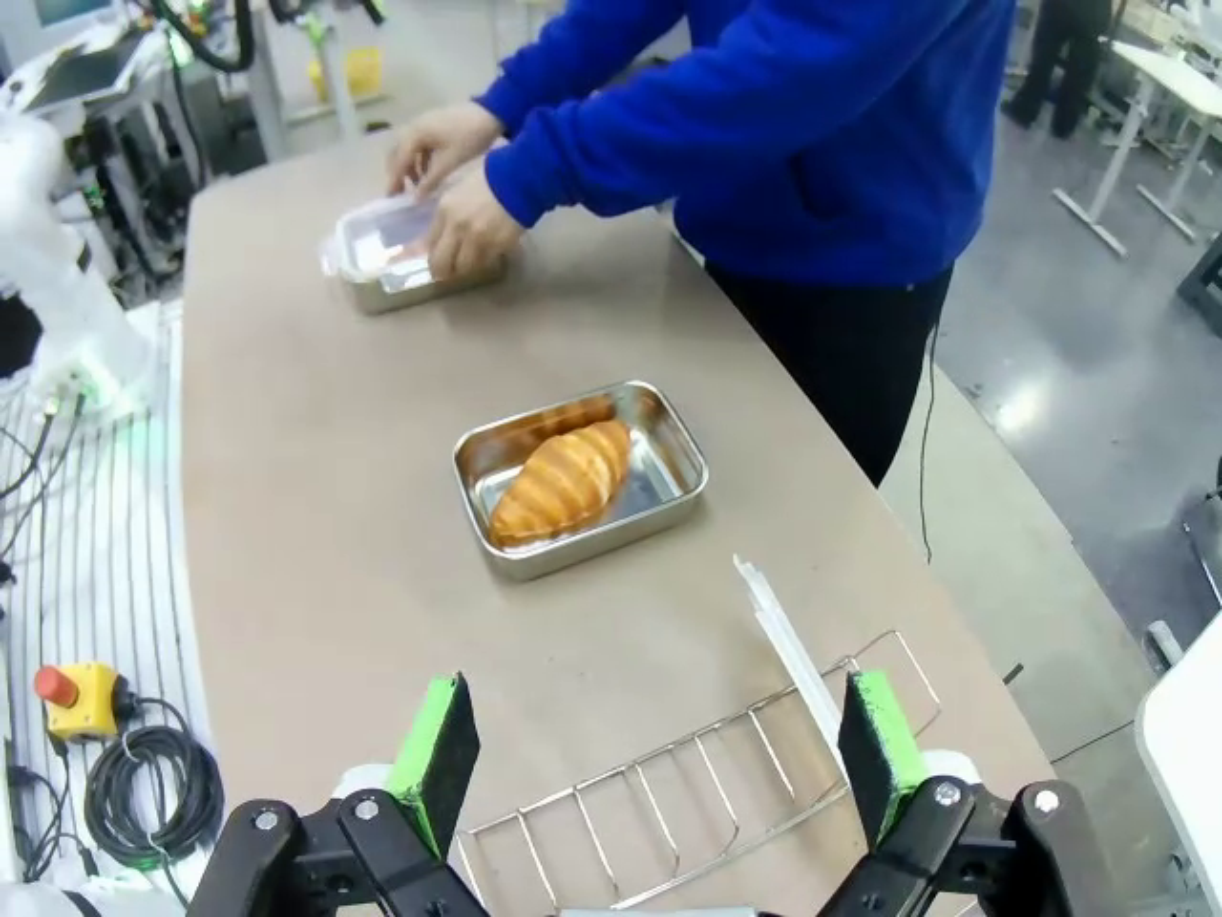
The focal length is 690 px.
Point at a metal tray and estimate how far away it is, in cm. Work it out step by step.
Position in the image: (669, 472)
Endpoints: (470, 516), (689, 435)
Size in pixels = sqrt((689 - 470)^2 + (516 - 435)^2) = 233 px
Real size: about 19.2 cm
Distance from the camera = focal length * real size / size in pixels = 690 * 19.2 / 233 = 56.9 cm
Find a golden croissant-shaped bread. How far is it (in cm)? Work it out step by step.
Position in the image: (569, 476)
Endpoints: (499, 503), (626, 463)
Size in pixels = sqrt((626 - 499)^2 + (503 - 463)^2) = 133 px
Real size: about 11.0 cm
Distance from the camera = focal length * real size / size in pixels = 690 * 11.0 / 133 = 57.1 cm
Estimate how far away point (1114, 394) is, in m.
1.915
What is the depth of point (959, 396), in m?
1.872
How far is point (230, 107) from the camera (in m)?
2.408
